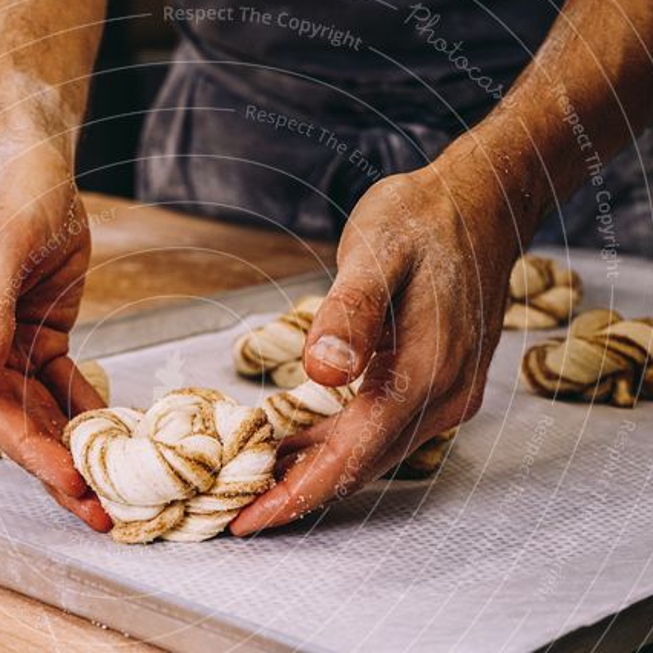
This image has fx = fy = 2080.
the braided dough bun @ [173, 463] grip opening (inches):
3.4
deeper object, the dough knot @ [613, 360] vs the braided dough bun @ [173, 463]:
dough knot
